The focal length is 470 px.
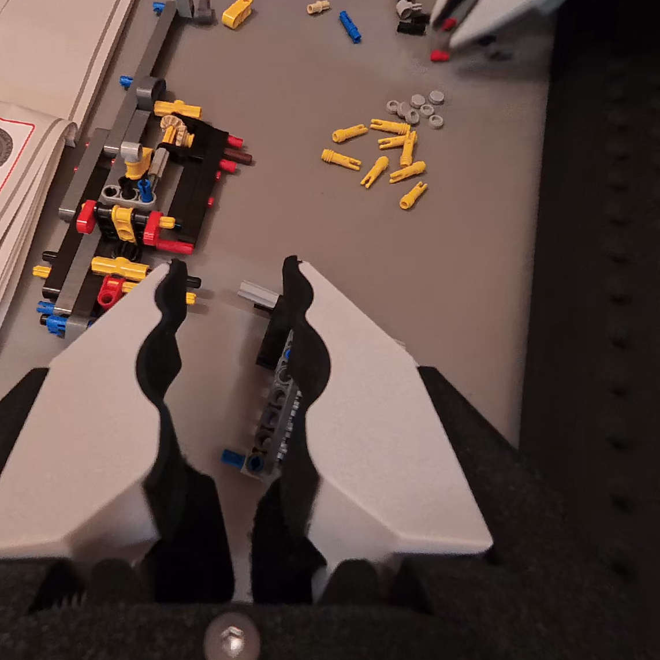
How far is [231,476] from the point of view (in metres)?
0.174

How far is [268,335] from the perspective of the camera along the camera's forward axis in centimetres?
18.2

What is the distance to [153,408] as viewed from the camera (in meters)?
0.080

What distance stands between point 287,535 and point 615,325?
159 millimetres

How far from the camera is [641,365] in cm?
21.6

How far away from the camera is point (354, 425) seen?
0.277 ft

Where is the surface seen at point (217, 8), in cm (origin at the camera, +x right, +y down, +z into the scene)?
(-7.2, -19.8, 27.2)

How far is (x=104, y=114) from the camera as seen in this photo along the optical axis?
222mm

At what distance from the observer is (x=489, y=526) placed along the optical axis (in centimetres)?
7.2

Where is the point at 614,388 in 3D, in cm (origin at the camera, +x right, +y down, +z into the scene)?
(10.5, 2.2, 20.8)

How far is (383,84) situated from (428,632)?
0.286 meters

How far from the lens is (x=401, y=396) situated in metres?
0.092

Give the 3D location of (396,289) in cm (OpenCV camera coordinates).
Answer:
(2.7, -2.0, 22.6)

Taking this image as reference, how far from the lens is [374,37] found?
0.294 metres
